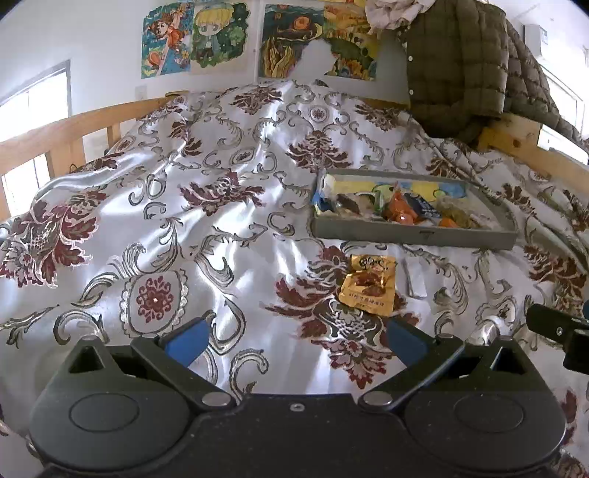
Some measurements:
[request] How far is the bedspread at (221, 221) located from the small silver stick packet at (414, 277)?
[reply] 10.2 inches
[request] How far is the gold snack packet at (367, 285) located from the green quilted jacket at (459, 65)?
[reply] 33.4 inches
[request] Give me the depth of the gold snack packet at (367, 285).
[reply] 12.2 inches
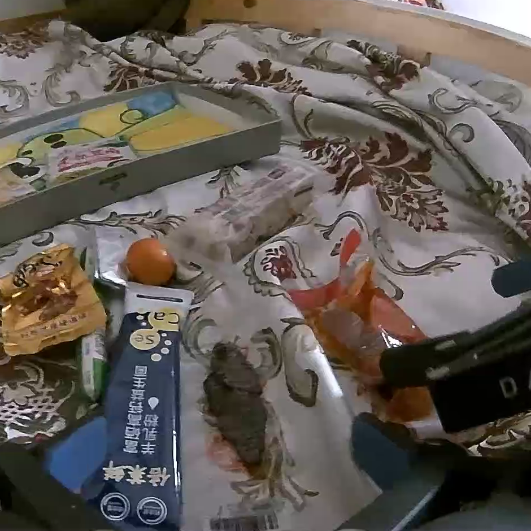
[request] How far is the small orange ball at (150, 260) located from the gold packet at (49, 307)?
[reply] 2.8 inches
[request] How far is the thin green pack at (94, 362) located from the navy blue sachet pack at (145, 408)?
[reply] 1.6 inches
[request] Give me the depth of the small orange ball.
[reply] 10.6 inches
